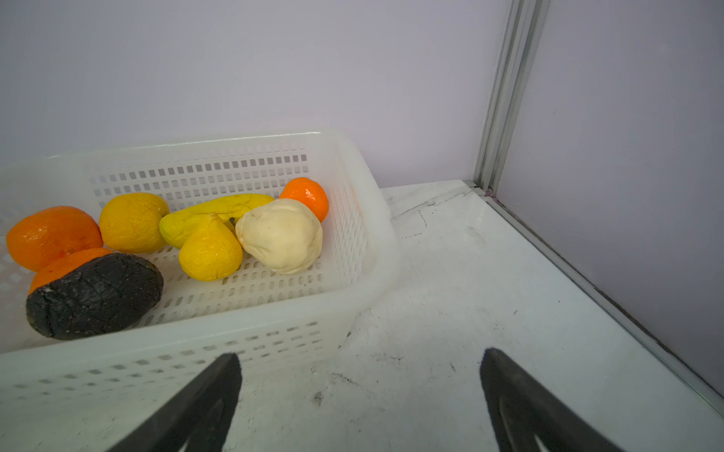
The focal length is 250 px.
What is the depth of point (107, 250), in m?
0.239
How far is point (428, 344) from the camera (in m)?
0.207
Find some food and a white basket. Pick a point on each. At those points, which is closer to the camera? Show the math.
Food: at (280, 229), depth ≈ 22.1 cm
White basket: at (265, 316), depth ≈ 10.8 cm
Depths: 10.8 < 22.1
Closer: white basket
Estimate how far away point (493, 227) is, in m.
0.326
